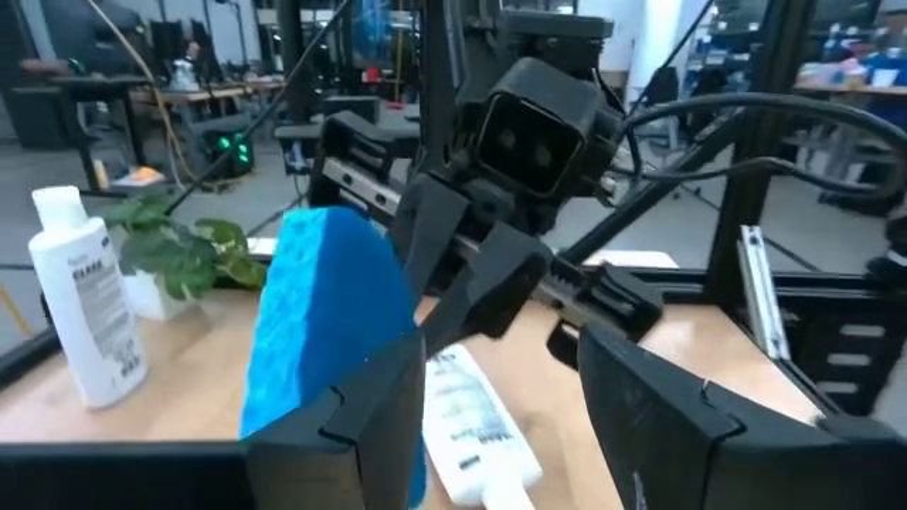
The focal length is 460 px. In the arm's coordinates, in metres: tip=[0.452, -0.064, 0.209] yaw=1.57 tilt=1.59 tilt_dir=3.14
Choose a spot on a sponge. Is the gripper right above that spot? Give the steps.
Sponge: at (319, 312)
Spot straight below the gripper: below the image
Error right in the image ≈ -0.041 m
Error up in the image ≈ -0.001 m
Image right, in the arm's axes = (cos(yaw), sin(yaw)) = (cos(1.57), sin(1.57)) = (0.001, 1.000)
Image up, in the arm's axes = (-sin(yaw), cos(yaw)) = (-1.000, 0.001)
Move = error right * image right + error up * image up = -0.041 * (0.001, 1.000) + (-0.001) * (-1.000, 0.001) = (0.001, -0.041) m
Goal = tip + move = (0.452, -0.064) + (0.001, -0.041) = (0.453, -0.105) m
Distance to move = sqrt(0.001^2 + (-0.041)^2) = 0.041 m
Lined up (within 0.02 m)? 0.041 >= 0.02, so no
